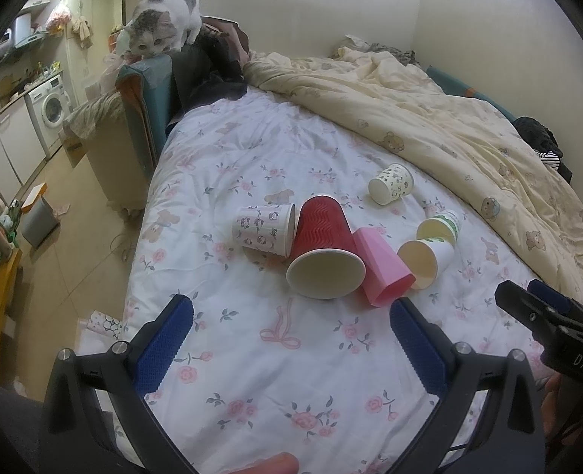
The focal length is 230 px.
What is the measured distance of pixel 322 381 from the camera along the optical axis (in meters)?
0.21

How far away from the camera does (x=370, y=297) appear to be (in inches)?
10.40

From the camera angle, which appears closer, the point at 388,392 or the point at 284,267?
the point at 388,392

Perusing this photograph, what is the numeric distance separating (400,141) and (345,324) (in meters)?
0.45

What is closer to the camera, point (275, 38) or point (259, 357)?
point (259, 357)

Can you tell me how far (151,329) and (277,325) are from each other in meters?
0.19

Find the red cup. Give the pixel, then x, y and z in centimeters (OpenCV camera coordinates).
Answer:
(323, 246), at (3.2, 0.9, 23.4)

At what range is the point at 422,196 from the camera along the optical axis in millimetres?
423

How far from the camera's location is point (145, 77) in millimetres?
315

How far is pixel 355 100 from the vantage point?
0.55 metres

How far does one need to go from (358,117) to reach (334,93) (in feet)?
0.41

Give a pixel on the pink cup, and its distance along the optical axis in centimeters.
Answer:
(380, 268), 25.9 centimeters

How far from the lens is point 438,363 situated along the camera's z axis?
61mm

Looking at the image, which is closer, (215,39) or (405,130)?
(405,130)

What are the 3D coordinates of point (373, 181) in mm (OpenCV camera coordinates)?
(151, -101, 401)

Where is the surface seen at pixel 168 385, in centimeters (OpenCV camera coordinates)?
(-12.3, 15.0, 17.6)

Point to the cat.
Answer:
[164, 22]

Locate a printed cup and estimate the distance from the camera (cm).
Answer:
(265, 230), 27.7 cm

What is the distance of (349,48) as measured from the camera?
1.13 m

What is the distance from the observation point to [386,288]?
245mm

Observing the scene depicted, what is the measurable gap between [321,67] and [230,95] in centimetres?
62.1
